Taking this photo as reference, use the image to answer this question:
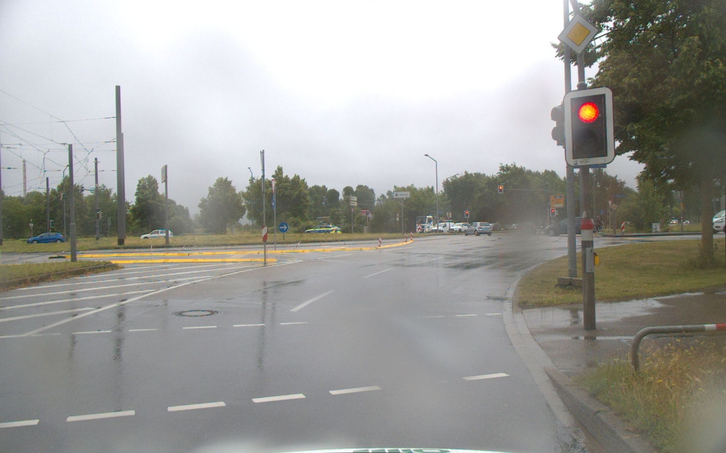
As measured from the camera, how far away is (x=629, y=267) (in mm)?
17889

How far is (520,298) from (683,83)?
24.1 feet

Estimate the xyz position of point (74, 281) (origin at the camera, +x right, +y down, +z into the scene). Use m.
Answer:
(-7.30, 1.39, 15.13)

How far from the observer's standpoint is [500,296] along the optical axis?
12.6 m

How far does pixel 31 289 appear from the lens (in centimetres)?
1347

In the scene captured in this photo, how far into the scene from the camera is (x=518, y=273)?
1729 cm

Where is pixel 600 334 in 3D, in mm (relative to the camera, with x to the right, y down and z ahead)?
(3087, 1416, 8134)

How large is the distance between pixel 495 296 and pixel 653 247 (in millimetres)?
16789

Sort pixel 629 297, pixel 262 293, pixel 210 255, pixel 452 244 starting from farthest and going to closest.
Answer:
pixel 452 244, pixel 210 255, pixel 262 293, pixel 629 297

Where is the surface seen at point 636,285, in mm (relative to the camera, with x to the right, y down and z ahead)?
(5761, 1285, 13118)

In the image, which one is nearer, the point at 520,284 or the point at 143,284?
the point at 520,284

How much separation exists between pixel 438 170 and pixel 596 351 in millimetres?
38598

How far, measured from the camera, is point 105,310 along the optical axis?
10138mm

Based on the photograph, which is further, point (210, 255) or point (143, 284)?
point (210, 255)

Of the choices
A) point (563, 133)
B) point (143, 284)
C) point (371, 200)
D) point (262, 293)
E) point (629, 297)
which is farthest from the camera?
point (371, 200)

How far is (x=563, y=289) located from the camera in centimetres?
1246

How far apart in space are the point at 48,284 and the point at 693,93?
15.8 metres

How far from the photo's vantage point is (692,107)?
14.8 metres

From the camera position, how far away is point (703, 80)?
14.3 metres

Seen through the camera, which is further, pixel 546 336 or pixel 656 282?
pixel 656 282

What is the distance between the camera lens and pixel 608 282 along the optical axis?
13.5 metres

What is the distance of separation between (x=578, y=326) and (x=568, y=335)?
0.52m

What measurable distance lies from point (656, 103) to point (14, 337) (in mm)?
14964
